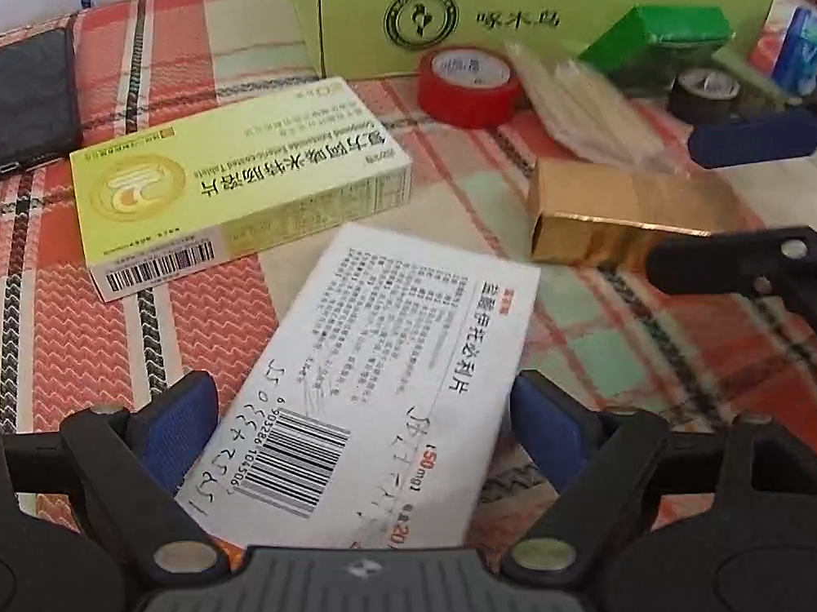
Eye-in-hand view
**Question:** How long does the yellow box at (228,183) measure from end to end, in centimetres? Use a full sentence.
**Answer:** The true length of the yellow box at (228,183), not its pixel size, is 11.6 cm.

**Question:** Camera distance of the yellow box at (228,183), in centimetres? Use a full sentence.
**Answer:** From where the picture was taken, the yellow box at (228,183) is about 20.8 cm away.

